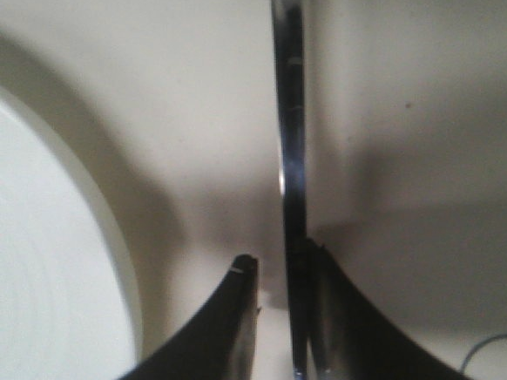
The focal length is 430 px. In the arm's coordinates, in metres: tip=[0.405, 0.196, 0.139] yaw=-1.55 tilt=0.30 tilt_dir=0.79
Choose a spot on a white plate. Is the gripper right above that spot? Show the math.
White plate: pixel (70, 323)
Spot straight below the gripper: (293, 272)
Offset right in the picture ~ -0.083 m
Offset up in the picture ~ -0.027 m
Picture right, in the arm's axes = (cos(yaw), sin(yaw)) = (cos(-1.55), sin(-1.55)) = (0.021, -1.000)
Picture up, in the arm's axes = (-sin(yaw), cos(yaw)) = (1.000, 0.021)
Move = offset right * picture right + offset up * picture up = -0.083 * (0.021, -1.000) + (-0.027) * (1.000, 0.021) = (-0.029, 0.082) m
New position = tip + move = (0.405, 0.196) + (-0.029, 0.082) = (0.376, 0.278) m
Distance to move = sqrt((-0.029)**2 + 0.082**2) = 0.087 m
Lined up (within 0.02 m)? 0.087 >= 0.02, so no
